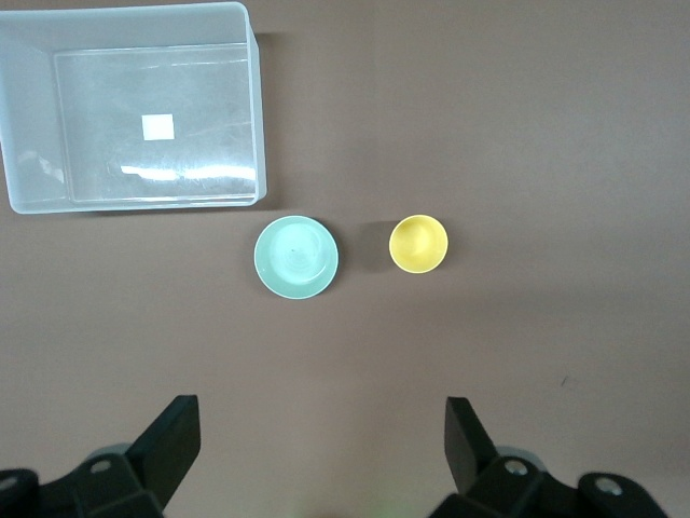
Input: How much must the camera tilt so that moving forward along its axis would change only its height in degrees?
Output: 8°
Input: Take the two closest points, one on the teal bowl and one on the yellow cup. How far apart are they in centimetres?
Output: 7 centimetres
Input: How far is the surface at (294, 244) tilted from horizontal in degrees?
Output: 1°
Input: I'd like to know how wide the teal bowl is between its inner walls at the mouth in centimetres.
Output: 11 centimetres
